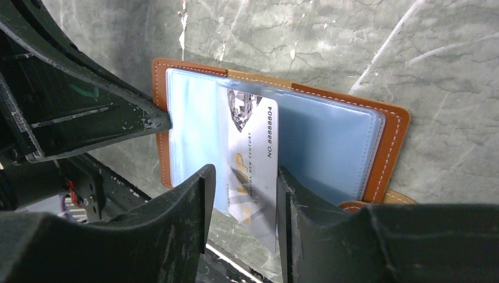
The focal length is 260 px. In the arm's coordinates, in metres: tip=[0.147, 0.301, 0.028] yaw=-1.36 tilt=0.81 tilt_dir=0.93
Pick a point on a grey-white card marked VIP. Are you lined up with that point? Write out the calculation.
Grey-white card marked VIP: pixel (253, 148)
Going straight down, the gripper lands at: (245, 171)
Error right in the picture ≈ 0.007 m
Error up in the picture ≈ 0.017 m
Picture right, in the arm's axes = (cos(yaw), sin(yaw)) = (cos(-1.36), sin(-1.36)) = (0.209, -0.978)
Picture up, in the arm's axes = (-sin(yaw), cos(yaw)) = (0.978, 0.209)
Move = error right × picture right + error up × picture up = 0.007 × (0.209, -0.978) + 0.017 × (0.978, 0.209) = (0.018, -0.003) m
Goal = tip + move = (0.147, 0.301) + (0.018, -0.003) = (0.165, 0.298) m
Length of the move = √(0.018² + (-0.003)²) = 0.018 m
Lined up (within 0.02 m)? 0.018 < 0.02, so yes
